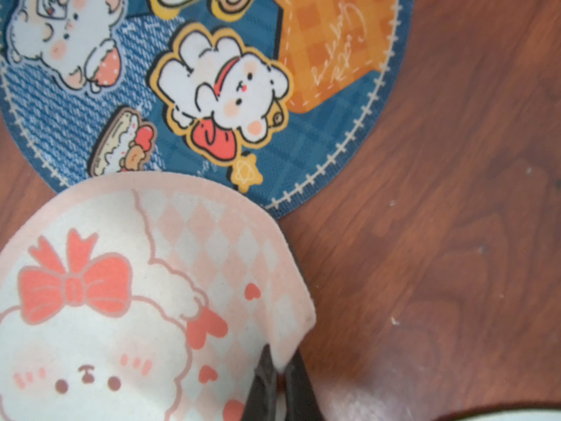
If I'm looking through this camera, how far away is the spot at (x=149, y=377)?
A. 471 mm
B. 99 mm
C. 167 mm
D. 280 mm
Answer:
B
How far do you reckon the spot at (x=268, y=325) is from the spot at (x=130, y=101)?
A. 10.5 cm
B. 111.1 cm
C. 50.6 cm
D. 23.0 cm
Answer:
A
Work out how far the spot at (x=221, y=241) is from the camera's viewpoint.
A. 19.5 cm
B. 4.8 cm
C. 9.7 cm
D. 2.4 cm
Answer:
C
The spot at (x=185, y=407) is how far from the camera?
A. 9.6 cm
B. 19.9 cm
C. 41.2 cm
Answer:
A
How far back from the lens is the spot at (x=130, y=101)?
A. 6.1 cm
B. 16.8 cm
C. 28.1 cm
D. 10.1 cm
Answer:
D
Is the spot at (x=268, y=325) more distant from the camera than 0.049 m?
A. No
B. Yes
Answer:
B
